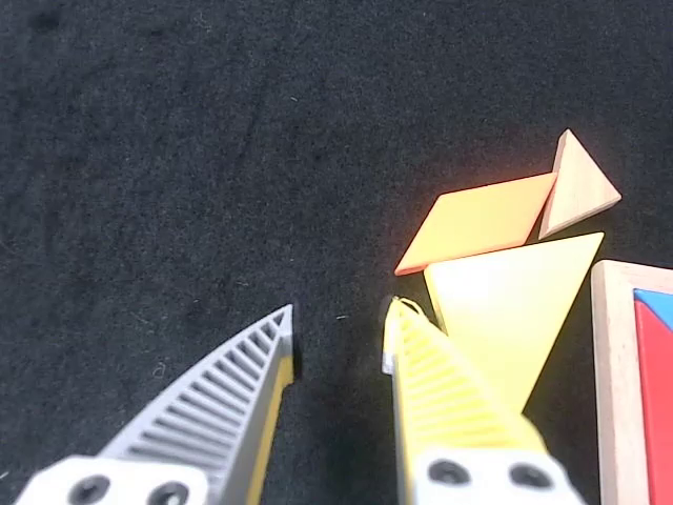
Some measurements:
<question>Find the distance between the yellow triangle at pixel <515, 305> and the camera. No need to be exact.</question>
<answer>roughly 0.16 m</answer>
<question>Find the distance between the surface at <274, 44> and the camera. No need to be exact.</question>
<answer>roughly 0.21 m</answer>
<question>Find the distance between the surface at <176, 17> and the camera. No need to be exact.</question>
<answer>roughly 0.21 m</answer>
